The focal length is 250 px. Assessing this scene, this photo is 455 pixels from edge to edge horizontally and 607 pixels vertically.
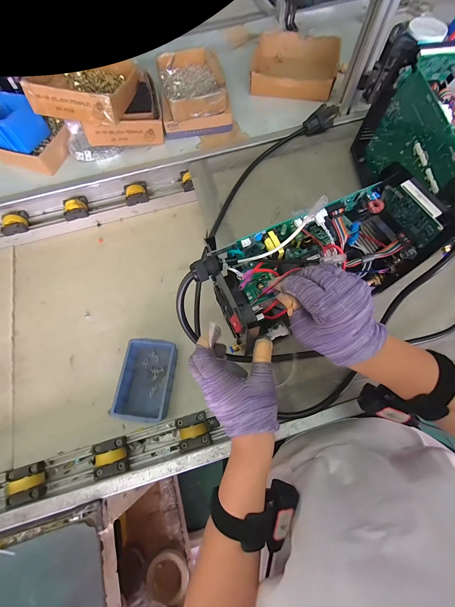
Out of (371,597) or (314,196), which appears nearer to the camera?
(371,597)

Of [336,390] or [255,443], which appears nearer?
[255,443]

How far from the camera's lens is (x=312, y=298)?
253mm

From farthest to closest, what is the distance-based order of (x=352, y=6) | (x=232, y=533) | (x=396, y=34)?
(x=352, y=6) > (x=396, y=34) > (x=232, y=533)

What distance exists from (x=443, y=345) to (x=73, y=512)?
0.653m

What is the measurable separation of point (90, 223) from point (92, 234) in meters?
0.026

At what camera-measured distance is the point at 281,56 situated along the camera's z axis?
0.747 metres

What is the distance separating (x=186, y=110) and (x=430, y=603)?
80.0 cm

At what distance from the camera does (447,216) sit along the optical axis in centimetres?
30.1

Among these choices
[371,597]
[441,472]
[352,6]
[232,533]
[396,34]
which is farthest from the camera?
[352,6]

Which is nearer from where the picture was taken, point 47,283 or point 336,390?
point 336,390

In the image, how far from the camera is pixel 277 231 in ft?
1.039

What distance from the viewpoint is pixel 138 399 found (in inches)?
19.49

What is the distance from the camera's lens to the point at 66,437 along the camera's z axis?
0.485 m

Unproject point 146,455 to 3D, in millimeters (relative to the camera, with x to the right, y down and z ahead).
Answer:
(-142, 265, 444)

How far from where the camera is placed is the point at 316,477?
323mm

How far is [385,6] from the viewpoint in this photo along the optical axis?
1.586ft

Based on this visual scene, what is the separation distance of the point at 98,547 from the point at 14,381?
356 mm

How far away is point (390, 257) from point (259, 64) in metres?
0.717

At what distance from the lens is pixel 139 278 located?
60.0 centimetres

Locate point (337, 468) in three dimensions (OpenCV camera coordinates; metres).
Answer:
(0.139, 0.210, 0.323)

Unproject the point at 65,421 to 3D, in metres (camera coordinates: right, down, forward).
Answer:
(-0.313, 0.229, 0.494)

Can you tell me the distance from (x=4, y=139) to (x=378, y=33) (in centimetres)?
82.2
